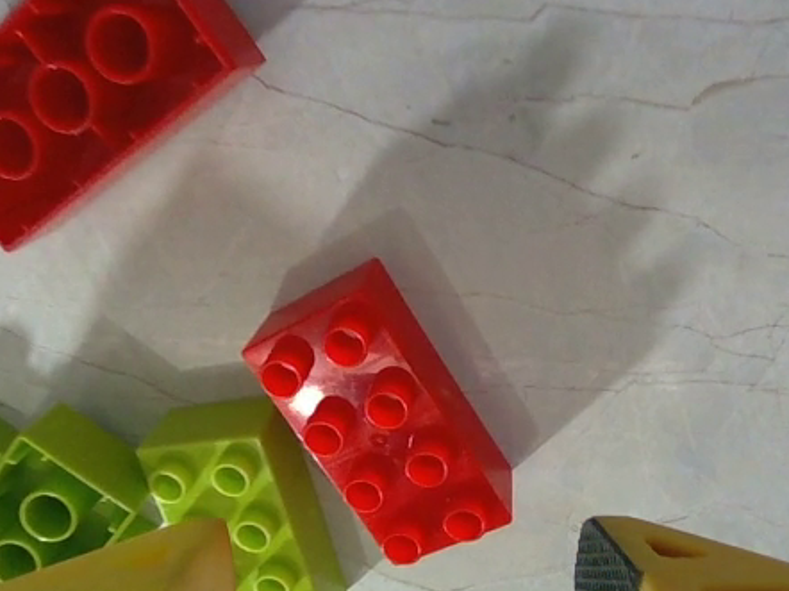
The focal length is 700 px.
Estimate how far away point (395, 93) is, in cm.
14.3
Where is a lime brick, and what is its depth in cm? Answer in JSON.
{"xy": [245, 531], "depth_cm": 16.6}
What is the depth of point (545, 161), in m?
0.14
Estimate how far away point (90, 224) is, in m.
0.16
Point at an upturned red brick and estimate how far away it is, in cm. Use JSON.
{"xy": [79, 75], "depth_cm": 12.8}
